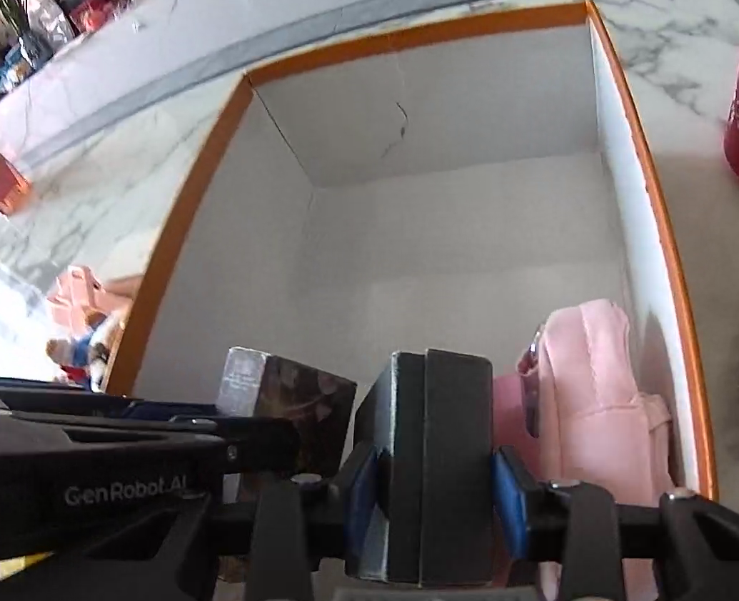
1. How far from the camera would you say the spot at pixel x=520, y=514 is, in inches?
about 3.6 inches
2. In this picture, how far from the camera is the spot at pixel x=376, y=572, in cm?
about 12.5 centimeters
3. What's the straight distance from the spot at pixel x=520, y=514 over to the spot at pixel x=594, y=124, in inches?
about 12.1 inches
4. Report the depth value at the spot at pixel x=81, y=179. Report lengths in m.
about 0.650 meters
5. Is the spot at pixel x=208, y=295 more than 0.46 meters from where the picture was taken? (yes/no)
no
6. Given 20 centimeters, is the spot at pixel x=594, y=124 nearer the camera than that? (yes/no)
no
